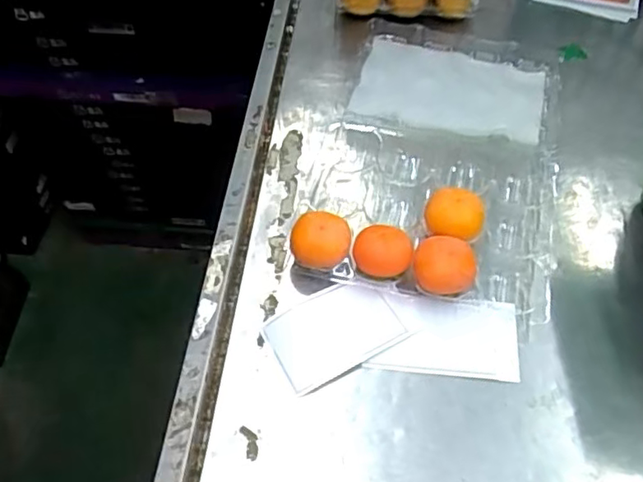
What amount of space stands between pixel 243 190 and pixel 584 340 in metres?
0.319

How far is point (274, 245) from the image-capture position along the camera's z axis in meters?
0.546

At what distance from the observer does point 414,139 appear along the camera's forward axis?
1.964ft

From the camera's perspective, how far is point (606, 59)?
0.832 meters

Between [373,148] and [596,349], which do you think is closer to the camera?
[596,349]

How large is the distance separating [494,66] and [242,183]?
1.077 ft

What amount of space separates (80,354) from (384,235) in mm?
1094

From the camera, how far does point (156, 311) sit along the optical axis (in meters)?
1.402

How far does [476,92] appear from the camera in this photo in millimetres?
649

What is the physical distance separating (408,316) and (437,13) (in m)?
0.406

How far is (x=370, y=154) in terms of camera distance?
595mm

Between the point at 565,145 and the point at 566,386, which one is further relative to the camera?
the point at 565,145

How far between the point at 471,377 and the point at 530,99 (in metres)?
0.322

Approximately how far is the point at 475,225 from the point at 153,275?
1.111m

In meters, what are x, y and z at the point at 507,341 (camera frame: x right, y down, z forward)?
(0.149, 0.081, 0.482)

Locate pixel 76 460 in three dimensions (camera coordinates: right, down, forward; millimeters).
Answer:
(-536, 479, 1313)

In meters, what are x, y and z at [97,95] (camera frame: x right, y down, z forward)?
(-0.438, -0.284, 1.174)

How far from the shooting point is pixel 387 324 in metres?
0.492

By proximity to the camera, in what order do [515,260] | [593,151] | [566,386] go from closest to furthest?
[566,386]
[515,260]
[593,151]

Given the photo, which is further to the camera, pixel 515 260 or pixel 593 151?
pixel 593 151

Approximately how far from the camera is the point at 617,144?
83.2 cm

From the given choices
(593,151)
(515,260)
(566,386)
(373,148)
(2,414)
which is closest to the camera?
(566,386)

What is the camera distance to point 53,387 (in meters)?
1.317
